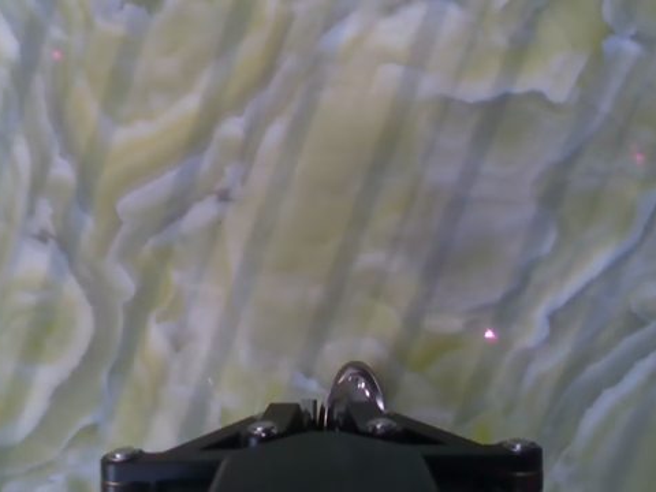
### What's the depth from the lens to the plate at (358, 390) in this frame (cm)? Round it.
28 centimeters

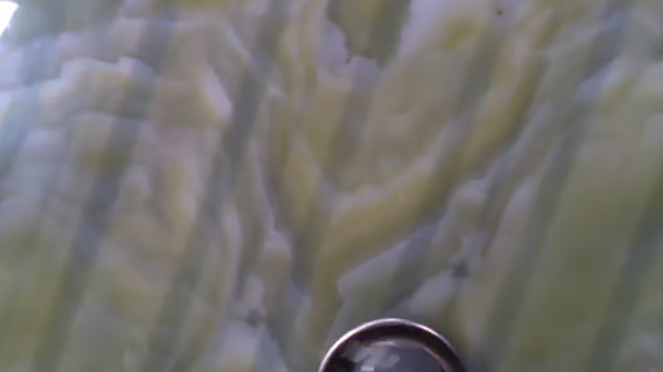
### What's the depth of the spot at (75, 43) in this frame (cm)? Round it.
27 centimeters

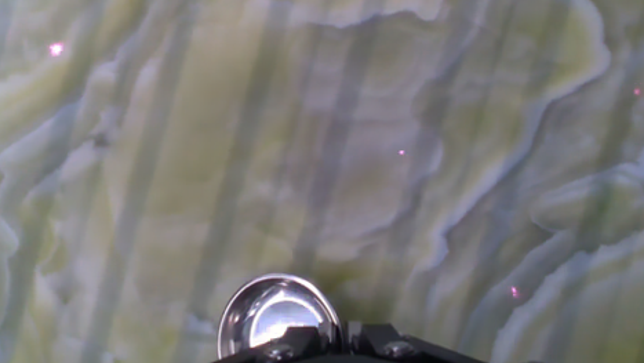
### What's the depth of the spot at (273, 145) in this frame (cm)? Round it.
28 centimeters

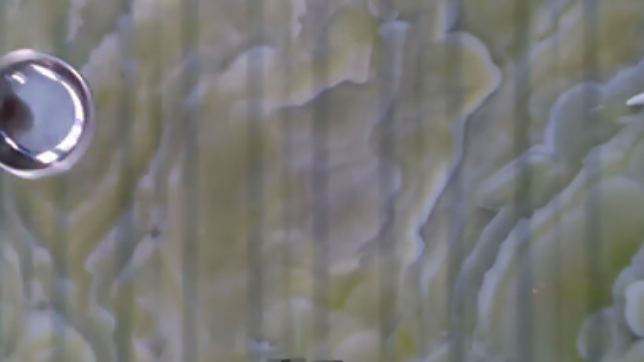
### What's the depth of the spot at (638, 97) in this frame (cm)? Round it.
42 centimeters

